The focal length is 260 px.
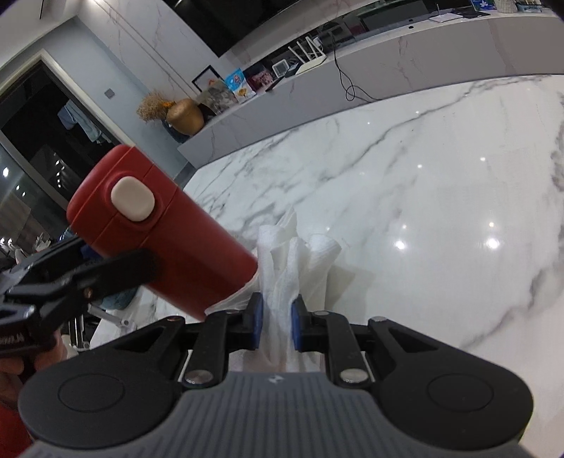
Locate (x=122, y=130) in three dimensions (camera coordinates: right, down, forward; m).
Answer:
(-1.590, -1.108, 2.224)

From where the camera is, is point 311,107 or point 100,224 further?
point 311,107

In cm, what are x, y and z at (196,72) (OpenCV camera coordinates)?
(-67.9, -139.4, 183.4)

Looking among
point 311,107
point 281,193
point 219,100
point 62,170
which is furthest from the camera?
point 62,170

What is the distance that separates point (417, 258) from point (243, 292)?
0.13 m

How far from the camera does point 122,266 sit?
115mm

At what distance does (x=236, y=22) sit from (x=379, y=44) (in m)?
0.93

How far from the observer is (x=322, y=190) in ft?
0.98

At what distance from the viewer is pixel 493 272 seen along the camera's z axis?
128 millimetres

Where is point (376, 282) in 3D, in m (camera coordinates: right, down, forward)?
(0.074, 0.033, 0.186)

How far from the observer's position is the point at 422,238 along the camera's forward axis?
181 millimetres

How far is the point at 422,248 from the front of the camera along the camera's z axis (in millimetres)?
177

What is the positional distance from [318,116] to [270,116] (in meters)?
0.34

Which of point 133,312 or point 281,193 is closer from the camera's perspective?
point 281,193

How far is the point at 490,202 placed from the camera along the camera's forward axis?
6.13 inches

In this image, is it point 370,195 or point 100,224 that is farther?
point 370,195

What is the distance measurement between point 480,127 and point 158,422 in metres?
0.33

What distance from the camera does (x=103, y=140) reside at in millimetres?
2331

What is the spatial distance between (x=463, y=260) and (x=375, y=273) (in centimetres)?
6.9

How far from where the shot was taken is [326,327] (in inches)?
3.60

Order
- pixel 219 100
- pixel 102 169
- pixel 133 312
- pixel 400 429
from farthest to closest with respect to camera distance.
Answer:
pixel 219 100, pixel 133 312, pixel 102 169, pixel 400 429

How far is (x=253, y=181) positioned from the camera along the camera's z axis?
434 mm

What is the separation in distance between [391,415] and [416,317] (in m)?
0.13
